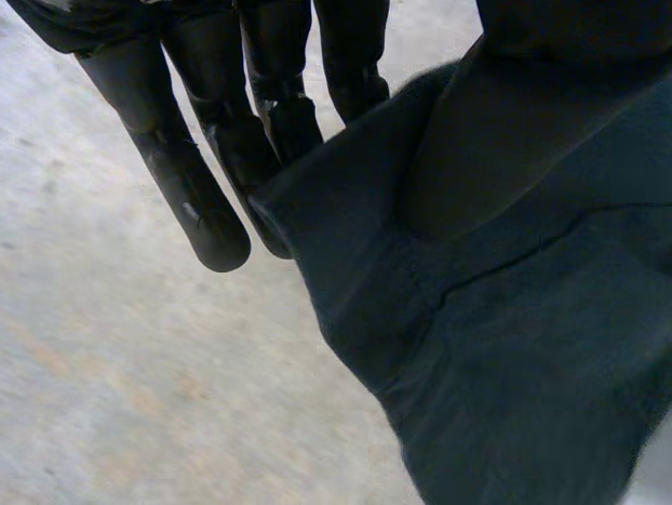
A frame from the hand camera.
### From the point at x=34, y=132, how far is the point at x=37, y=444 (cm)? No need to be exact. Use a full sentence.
Going straight from the point at x=34, y=132 to the point at x=37, y=444 covers 47 centimetres.

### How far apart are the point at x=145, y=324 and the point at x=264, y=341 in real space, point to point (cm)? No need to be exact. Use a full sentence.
Going straight from the point at x=145, y=324 to the point at x=264, y=341 covers 18 centimetres.

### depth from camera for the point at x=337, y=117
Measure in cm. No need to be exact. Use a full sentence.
From the lens, the point at x=337, y=117 is about 74 centimetres away.

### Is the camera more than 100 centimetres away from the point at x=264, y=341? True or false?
false

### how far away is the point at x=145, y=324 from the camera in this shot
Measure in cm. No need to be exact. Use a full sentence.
The point at x=145, y=324 lies at roughly 62 centimetres from the camera.

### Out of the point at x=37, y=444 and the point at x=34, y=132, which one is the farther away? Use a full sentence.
Comparing how far the point at x=37, y=444 and the point at x=34, y=132 are from the camera, the farther is the point at x=34, y=132.

